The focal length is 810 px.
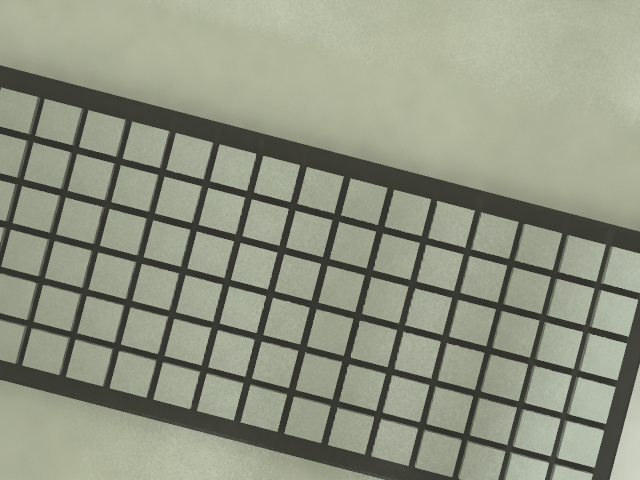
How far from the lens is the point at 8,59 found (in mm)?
356

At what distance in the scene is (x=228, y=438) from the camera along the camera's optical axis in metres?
0.344

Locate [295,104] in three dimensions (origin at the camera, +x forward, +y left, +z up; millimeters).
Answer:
(356, 11, 60)

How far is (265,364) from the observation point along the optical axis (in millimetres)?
339

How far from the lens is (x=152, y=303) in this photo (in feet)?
1.113

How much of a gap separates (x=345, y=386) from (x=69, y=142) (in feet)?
0.509

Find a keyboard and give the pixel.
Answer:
[306,295]

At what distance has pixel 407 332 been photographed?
13.48 inches

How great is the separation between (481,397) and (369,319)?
5.8cm

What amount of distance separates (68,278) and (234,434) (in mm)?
96

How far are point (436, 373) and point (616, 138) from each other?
13.1 cm

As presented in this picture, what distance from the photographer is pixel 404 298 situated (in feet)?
1.113

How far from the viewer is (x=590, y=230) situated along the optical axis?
342 mm

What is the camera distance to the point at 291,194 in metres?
0.339

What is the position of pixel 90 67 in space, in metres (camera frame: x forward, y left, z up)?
(0.356, 0.101, 0.076)
